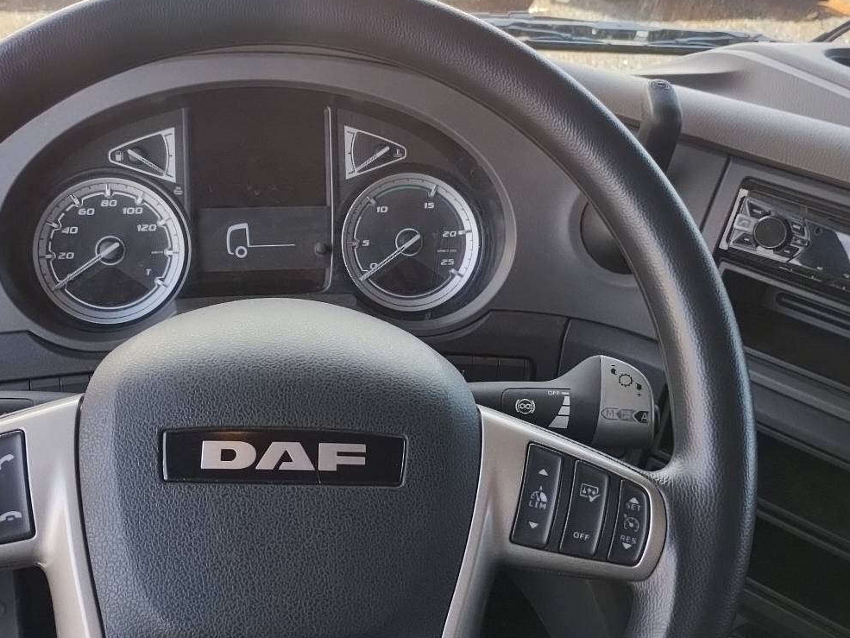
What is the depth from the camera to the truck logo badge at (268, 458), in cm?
45.2
